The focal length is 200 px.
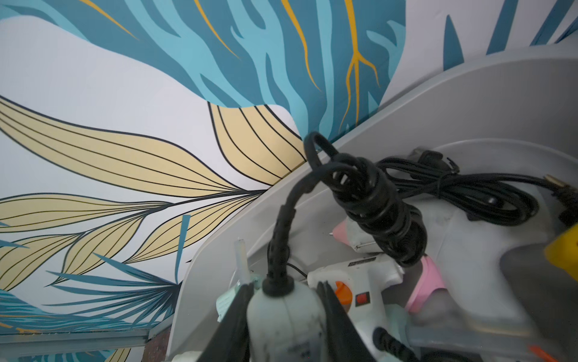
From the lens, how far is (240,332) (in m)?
0.069

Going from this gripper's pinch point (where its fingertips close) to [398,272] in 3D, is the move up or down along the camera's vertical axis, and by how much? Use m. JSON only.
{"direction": "down", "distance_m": 0.029}

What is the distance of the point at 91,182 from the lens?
21.7 cm

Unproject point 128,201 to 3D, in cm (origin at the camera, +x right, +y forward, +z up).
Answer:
(-18.7, 24.3, -2.6)

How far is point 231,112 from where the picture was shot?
19.4 centimetres

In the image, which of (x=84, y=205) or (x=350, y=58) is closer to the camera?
(x=350, y=58)

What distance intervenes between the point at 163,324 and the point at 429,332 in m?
0.613

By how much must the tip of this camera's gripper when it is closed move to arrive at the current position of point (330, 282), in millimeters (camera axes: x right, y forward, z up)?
(47, 109, -47)

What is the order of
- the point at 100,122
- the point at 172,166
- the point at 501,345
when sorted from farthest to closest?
the point at 172,166, the point at 100,122, the point at 501,345

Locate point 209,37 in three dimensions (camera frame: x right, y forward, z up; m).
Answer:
(-0.056, 0.152, 0.098)

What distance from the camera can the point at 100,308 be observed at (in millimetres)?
421

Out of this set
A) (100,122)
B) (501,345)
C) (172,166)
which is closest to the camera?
(501,345)

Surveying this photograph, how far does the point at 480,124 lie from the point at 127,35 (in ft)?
0.917

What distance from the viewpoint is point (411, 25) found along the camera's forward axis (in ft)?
0.560

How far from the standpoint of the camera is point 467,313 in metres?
0.145

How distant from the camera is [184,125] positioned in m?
0.193

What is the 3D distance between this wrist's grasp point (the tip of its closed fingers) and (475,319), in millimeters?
145

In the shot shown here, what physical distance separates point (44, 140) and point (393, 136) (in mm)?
315

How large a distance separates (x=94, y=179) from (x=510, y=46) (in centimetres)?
43.8

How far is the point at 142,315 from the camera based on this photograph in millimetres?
490

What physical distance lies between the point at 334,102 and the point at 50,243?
15.43 inches

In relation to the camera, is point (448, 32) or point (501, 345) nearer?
point (501, 345)

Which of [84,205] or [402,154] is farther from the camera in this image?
[84,205]

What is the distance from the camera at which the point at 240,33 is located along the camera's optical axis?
15.4 centimetres

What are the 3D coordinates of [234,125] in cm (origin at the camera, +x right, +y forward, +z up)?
(-4.9, 20.3, 4.9)

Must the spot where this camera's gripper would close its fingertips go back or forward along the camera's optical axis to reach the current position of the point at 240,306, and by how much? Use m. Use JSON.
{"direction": "back", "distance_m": 0.018}

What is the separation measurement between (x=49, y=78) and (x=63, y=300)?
418mm
